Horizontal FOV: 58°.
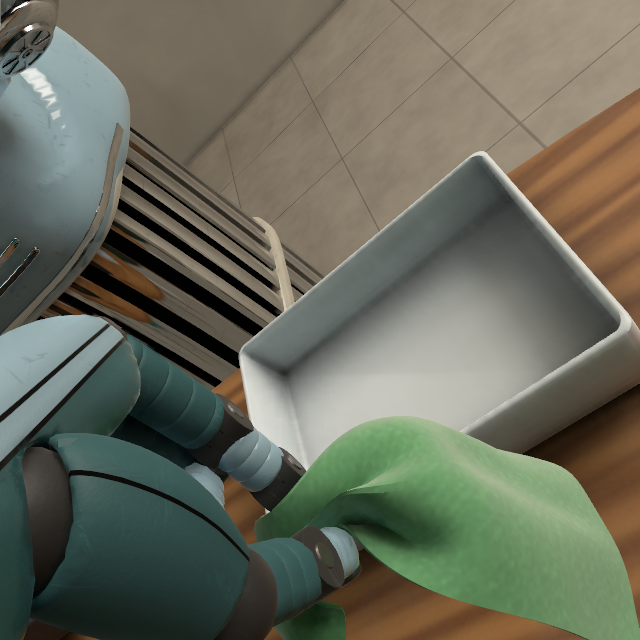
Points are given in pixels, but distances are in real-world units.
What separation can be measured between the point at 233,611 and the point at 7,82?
51.9 cm

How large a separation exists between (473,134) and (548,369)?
4.522ft

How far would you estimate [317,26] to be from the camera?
2.500m

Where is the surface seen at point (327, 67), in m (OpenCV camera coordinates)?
(0.030, -0.998, 2.283)

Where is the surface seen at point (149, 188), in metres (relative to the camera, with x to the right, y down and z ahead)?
(-0.202, -0.156, 0.684)

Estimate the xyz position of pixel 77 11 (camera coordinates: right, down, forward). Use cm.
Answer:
(-94.9, -120.7, 225.9)

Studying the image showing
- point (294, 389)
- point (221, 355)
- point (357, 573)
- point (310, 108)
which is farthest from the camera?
point (310, 108)

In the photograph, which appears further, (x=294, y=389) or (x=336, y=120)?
(x=336, y=120)

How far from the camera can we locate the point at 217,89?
8.492ft

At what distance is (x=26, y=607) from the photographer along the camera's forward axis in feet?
0.216

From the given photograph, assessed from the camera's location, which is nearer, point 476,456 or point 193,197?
point 476,456

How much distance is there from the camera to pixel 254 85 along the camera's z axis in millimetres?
2614

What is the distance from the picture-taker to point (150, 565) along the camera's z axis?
7.7cm

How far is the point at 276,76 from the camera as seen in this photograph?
2.567 metres

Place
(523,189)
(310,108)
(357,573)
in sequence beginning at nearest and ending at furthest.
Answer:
(357,573) < (523,189) < (310,108)

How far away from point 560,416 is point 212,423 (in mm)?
207

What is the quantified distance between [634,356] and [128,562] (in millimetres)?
250

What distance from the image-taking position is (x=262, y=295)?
0.756 m

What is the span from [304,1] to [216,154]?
73.8cm

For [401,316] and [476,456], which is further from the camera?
[401,316]

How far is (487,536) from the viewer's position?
13.1 cm

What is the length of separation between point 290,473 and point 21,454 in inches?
3.18

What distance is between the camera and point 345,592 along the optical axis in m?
0.337
